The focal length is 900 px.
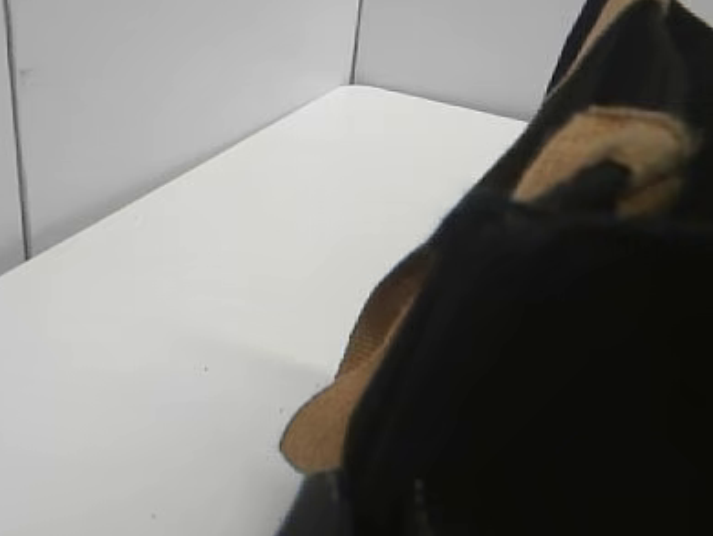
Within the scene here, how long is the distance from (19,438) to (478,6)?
22.69 inches

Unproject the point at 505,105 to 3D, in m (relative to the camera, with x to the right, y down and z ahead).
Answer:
(0.133, -0.145, 0.812)

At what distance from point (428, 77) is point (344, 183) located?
0.246 metres

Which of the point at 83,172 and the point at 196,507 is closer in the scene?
the point at 196,507

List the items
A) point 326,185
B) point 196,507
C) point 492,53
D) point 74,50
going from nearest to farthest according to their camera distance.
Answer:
point 196,507, point 74,50, point 326,185, point 492,53

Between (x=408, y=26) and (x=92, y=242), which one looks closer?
(x=92, y=242)

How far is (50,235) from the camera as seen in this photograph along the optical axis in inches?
19.86

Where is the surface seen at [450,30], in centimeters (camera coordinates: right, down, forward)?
(8.3, -20.9, 80.2)

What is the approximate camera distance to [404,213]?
585mm

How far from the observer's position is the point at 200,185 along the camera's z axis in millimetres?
592

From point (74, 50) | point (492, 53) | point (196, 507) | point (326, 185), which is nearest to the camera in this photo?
point (196, 507)

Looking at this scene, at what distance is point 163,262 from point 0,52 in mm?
131

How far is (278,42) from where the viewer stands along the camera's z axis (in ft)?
2.250

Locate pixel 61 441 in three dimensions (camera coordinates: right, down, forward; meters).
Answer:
(-0.115, 0.068, 0.350)

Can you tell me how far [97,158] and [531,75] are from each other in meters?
0.420

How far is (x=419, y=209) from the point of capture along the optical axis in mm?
594

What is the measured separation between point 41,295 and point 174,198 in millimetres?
142

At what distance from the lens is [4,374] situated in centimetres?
38.5

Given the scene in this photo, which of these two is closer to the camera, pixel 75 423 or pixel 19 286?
pixel 75 423

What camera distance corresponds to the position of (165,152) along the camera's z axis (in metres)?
0.586

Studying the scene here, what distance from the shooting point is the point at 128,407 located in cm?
37.3

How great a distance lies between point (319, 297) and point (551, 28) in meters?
0.416

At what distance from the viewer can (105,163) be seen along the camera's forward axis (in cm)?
53.2
